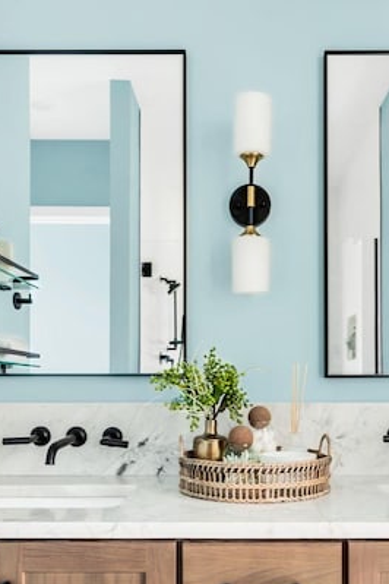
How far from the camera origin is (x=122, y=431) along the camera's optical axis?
2186 mm

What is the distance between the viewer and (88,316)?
2.25m

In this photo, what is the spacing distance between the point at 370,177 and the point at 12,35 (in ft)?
3.48

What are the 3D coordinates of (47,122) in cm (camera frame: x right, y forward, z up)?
(-40, 233, 45)

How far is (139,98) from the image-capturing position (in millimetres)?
2318

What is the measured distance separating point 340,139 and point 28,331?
100 cm

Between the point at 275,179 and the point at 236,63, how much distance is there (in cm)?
33

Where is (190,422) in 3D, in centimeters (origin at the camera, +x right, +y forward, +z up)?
(-1, 199, -32)

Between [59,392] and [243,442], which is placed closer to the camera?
[243,442]

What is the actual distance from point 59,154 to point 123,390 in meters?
0.67

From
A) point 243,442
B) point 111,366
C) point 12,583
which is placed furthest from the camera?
point 111,366

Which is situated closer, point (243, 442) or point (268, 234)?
point (243, 442)

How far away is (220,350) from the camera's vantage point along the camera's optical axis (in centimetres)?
223

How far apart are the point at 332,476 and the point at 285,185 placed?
0.81 m

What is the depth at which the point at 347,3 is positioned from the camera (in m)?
2.32

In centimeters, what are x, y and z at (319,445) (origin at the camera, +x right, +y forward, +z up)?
(33, 209, -40)

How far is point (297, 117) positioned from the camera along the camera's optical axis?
2.30 m

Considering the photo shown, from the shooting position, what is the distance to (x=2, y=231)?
2.31 m

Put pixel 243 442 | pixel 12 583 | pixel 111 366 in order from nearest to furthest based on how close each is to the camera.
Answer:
pixel 12 583, pixel 243 442, pixel 111 366

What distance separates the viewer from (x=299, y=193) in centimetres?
227

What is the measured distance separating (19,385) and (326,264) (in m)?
0.91

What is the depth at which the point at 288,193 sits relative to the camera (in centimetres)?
228

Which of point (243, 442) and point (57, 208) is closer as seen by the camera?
point (243, 442)
